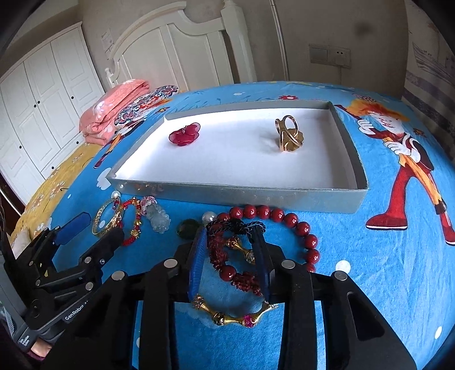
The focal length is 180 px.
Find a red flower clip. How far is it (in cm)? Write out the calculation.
Location: (184, 137)
Edge pixels: (171, 142), (200, 129)
Apparent span = sqrt((200 - 171)^2 + (142 - 129)^2) = 32 px
Physical span ≈ 4.7 cm
Depth = focal length * physical span / apparent span = 180 * 4.7 / 32 = 26.4 cm
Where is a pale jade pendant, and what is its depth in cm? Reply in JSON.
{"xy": [157, 218], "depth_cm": 15.9}
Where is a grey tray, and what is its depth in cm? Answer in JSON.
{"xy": [233, 196], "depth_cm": 14.9}
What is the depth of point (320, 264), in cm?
10.8
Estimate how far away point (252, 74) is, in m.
0.695
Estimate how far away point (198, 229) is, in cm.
11.4
